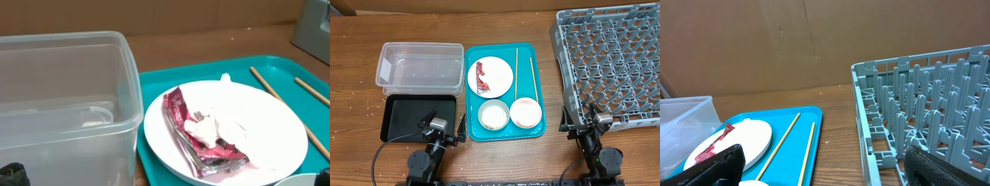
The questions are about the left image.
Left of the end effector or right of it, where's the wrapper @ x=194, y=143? Right
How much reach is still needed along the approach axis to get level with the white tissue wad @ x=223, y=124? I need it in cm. About 20.2 centimeters
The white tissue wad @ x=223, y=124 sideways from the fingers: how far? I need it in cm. Right 5.6 centimeters
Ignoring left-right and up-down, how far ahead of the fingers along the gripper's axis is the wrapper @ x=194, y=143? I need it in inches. About 7.2 inches
